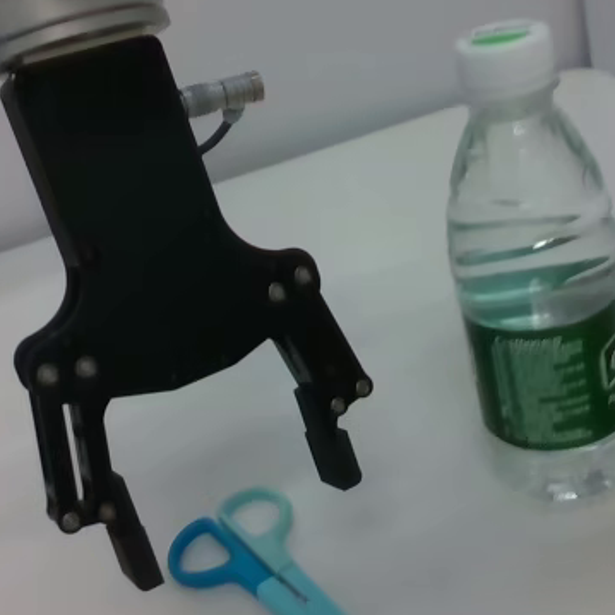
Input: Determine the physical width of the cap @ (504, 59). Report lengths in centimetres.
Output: 3.0
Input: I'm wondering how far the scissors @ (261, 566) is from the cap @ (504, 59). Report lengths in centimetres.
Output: 20.5
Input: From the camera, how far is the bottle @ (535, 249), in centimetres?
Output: 34.7
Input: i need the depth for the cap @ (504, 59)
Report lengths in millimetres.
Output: 322
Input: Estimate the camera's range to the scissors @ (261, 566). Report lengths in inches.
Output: 15.4
